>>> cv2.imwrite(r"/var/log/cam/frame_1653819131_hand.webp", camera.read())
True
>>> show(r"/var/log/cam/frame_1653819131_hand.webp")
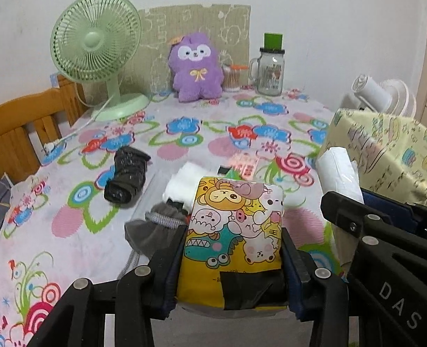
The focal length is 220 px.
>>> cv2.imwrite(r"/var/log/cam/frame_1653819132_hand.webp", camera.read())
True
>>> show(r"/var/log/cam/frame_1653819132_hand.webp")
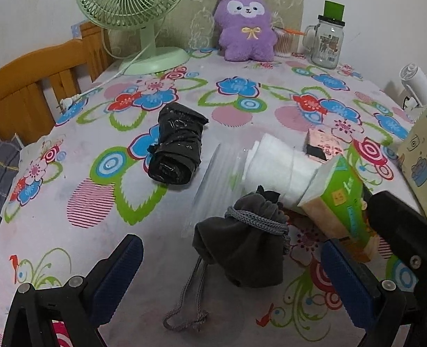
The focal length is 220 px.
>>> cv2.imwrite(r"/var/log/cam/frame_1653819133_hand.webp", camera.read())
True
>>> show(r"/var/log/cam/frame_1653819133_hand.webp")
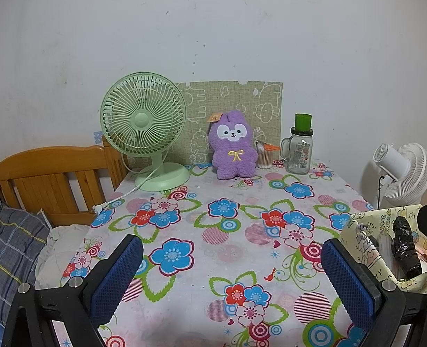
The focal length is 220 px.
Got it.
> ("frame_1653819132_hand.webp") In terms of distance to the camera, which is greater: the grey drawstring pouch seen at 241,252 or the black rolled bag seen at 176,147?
the black rolled bag
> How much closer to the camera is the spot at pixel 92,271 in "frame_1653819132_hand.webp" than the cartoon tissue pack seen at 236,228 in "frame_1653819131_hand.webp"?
29 millimeters
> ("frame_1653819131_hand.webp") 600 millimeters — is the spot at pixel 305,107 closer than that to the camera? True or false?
true
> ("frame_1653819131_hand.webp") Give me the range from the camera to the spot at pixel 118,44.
366 millimeters
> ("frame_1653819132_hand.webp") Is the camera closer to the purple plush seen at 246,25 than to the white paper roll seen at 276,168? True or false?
false
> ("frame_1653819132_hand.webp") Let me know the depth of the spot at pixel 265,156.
170 millimeters
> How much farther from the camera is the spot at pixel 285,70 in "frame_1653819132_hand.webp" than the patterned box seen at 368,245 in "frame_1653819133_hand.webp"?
186 millimeters
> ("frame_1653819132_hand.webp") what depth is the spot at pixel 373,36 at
468 millimeters
